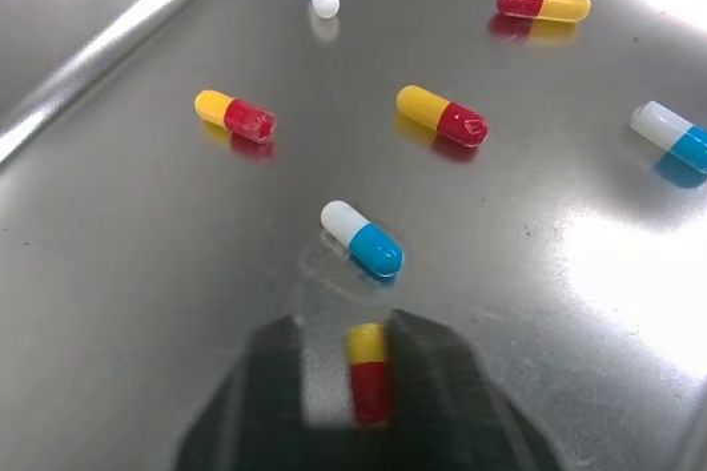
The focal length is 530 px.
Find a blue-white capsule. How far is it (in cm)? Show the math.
Location: (370, 245)
Edges: (328, 205), (398, 271)
Span in pixels = √((398 − 328)² + (271 − 205)²) = 96 px
Physical span ≈ 2.1 cm
Depth = focal length × physical span ÷ span in pixels = 530 × 2.1 ÷ 96 = 11.6 cm
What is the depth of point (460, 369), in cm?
8.1
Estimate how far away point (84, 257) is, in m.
0.114
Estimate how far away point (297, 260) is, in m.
0.112
